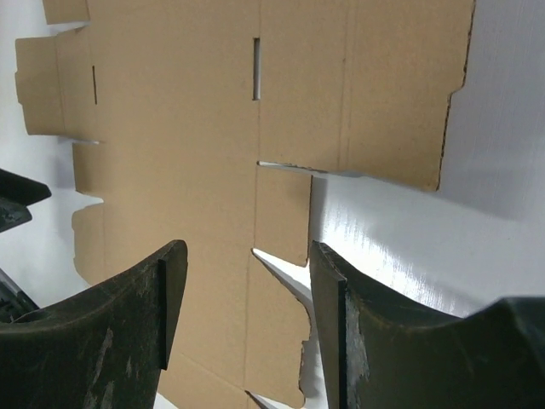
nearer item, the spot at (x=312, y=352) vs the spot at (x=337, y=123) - the spot at (x=337, y=123)
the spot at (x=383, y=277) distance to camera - 15.9 cm
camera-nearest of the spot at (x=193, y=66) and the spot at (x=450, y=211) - the spot at (x=450, y=211)
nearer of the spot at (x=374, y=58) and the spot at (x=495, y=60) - the spot at (x=495, y=60)
